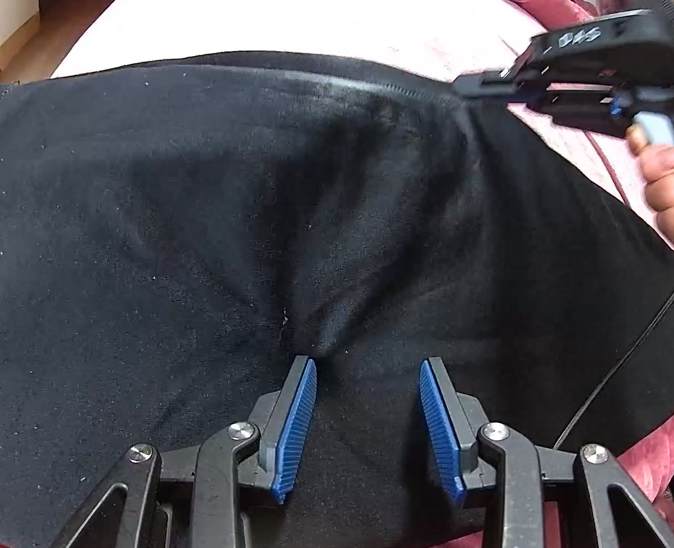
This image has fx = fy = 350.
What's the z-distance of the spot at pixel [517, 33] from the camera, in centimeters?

46.0 centimeters or so.

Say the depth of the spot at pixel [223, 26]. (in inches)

Approximately 7.3 inches.

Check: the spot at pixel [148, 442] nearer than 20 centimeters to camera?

Yes.

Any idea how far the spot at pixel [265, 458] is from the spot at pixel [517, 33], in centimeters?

~71.4 centimeters

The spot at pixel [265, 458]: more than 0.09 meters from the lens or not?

No.

